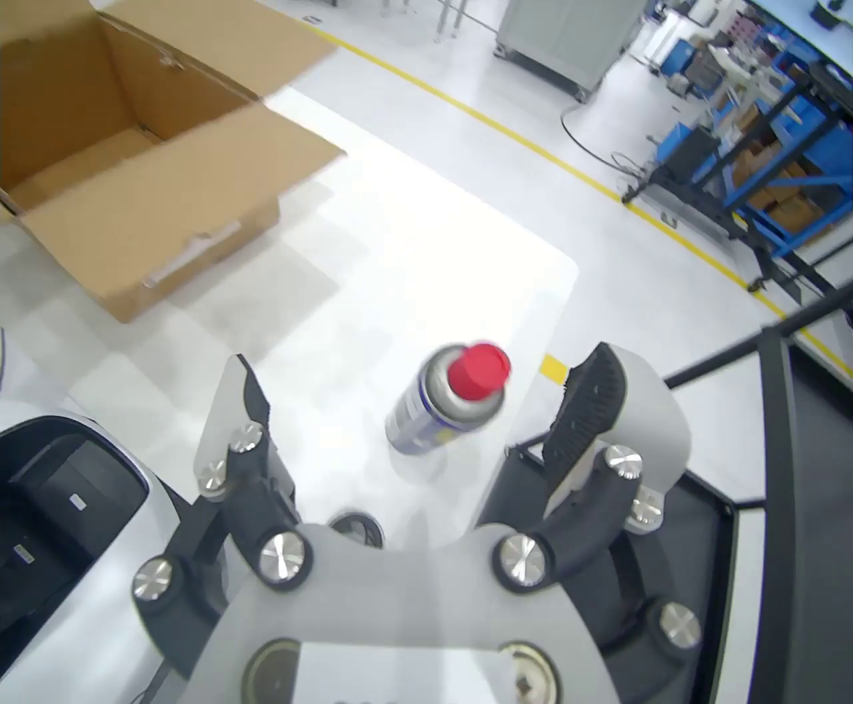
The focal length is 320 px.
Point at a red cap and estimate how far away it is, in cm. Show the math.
Location: (480, 371)
Edges: (457, 394), (502, 350)
Span in the image = √((502 - 457)² + (394 - 350)²) = 63 px
True span ≈ 4.0 cm
Depth = focal length × true span / span in the image = 320 × 4.0 / 63 = 20.3 cm
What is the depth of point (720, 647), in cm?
48.3
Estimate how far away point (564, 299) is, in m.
0.506
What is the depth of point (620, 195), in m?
1.984
